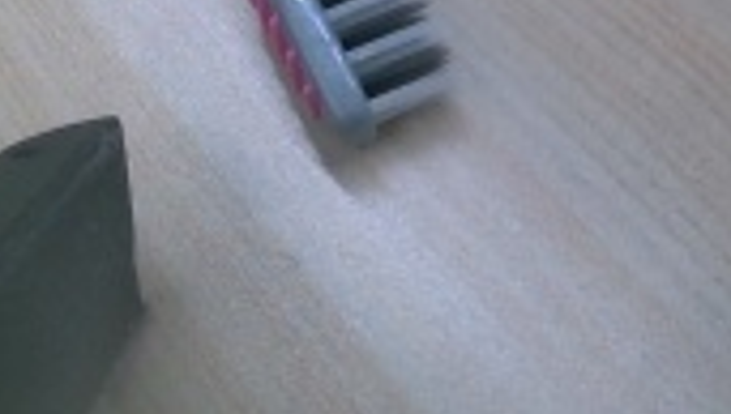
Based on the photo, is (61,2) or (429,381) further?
(61,2)

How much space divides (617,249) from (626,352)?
0.01 meters

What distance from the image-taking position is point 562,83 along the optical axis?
11.4 cm

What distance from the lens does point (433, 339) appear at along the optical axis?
4.07 inches

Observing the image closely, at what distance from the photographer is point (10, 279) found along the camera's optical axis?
7.0 cm

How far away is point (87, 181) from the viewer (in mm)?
82

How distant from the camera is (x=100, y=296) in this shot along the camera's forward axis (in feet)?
0.28

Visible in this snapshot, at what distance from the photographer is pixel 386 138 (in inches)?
4.46

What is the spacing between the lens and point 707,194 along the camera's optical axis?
0.11 meters

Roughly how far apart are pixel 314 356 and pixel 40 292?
1.44 inches

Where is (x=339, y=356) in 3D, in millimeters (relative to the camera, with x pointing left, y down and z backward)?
(3, 16, -103)

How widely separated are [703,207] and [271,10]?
57 mm

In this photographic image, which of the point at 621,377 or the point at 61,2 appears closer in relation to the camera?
the point at 621,377

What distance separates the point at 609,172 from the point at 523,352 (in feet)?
0.08

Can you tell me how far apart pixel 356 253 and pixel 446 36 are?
31 mm

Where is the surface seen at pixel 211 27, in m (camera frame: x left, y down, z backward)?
(0.020, -0.024, -0.120)

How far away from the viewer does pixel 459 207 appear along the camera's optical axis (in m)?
0.11

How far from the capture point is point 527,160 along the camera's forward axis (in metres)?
0.11

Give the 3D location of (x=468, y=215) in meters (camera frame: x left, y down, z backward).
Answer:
(-0.012, 0.001, -0.109)
